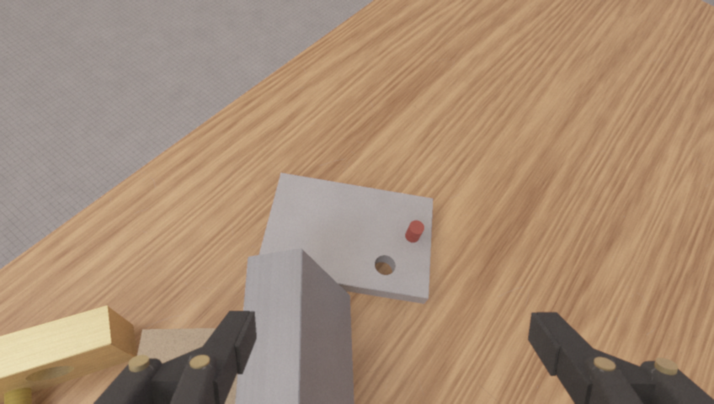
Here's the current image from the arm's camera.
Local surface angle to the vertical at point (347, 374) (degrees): 22 degrees
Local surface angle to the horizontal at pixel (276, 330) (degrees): 22 degrees
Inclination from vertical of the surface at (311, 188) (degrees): 90 degrees
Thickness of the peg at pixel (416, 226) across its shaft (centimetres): 1.1 cm
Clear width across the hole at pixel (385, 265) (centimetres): 1.5 cm
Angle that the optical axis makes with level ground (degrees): 59 degrees
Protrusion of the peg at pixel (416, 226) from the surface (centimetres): 1.5 cm
